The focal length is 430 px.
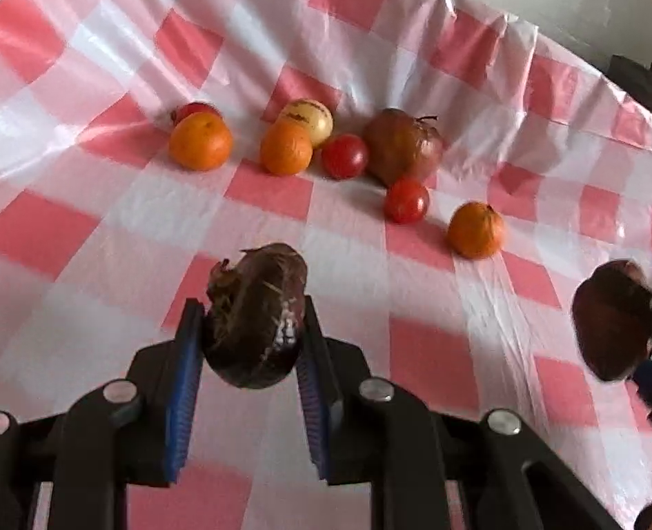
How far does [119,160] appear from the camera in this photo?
0.252 m

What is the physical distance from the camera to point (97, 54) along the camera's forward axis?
23.2 centimetres

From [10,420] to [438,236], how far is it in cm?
30.5

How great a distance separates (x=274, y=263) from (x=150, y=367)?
41 millimetres

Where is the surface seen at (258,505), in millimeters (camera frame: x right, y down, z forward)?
(-21, 92, 142)

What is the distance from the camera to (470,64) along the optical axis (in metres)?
0.315

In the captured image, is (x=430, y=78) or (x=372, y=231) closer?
(x=372, y=231)

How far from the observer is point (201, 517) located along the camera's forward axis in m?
0.130

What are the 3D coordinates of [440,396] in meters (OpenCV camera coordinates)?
(0.062, 0.070, 0.212)

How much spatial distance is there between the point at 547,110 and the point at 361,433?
36.4cm

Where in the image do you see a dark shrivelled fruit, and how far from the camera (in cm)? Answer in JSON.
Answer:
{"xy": [257, 323], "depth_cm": 10.0}

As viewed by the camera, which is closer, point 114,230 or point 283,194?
point 114,230

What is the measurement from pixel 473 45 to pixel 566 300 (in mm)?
227

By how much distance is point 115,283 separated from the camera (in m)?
0.187

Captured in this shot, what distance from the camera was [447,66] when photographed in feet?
1.048

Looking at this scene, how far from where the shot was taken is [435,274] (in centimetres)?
28.7

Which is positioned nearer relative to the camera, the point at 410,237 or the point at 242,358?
the point at 242,358

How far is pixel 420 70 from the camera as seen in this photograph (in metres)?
0.326
